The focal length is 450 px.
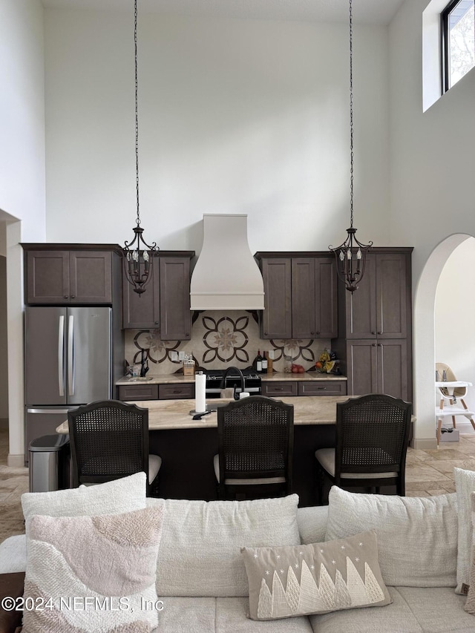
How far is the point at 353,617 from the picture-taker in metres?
1.69

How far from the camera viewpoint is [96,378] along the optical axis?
4.84m

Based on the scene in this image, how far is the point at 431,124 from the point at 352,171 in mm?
1251

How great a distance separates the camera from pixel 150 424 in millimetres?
2895

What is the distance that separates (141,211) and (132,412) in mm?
3657

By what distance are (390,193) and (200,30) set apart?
10.6 ft

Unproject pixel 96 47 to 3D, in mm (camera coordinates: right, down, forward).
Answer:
(-1778, -3379, 5707)

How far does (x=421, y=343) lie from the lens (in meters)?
5.35

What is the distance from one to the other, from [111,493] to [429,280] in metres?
4.48

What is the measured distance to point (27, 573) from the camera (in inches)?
64.8

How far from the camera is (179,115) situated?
582 centimetres

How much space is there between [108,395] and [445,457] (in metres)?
3.75

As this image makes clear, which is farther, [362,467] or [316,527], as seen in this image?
[362,467]

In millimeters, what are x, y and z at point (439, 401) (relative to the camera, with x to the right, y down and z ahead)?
(2646, 1107, 5938)

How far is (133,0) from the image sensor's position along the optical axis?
5.45 meters

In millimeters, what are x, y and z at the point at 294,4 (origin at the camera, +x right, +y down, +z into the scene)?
(703, -3868, 5617)

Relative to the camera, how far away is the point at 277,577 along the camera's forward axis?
1.74 metres

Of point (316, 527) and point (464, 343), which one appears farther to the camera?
point (464, 343)

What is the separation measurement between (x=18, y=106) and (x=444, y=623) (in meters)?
5.50

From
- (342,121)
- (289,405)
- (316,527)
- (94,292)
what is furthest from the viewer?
(342,121)

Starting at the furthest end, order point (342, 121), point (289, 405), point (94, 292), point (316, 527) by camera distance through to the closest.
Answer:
1. point (342, 121)
2. point (94, 292)
3. point (289, 405)
4. point (316, 527)

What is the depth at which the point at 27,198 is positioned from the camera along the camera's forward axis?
502cm

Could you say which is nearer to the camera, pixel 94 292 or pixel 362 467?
pixel 362 467
